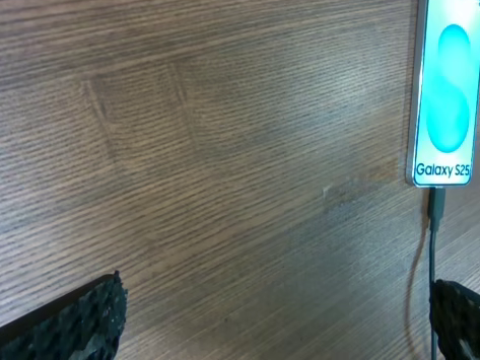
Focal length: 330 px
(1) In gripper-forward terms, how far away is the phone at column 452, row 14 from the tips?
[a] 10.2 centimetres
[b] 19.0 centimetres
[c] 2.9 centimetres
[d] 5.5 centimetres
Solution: b
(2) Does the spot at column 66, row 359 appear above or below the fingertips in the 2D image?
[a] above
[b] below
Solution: b
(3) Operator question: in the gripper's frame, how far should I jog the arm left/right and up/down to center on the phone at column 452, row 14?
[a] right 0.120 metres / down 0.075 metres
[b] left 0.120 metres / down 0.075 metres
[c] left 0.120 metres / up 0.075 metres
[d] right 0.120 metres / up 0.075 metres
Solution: d
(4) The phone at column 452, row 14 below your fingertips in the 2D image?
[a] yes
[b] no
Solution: b
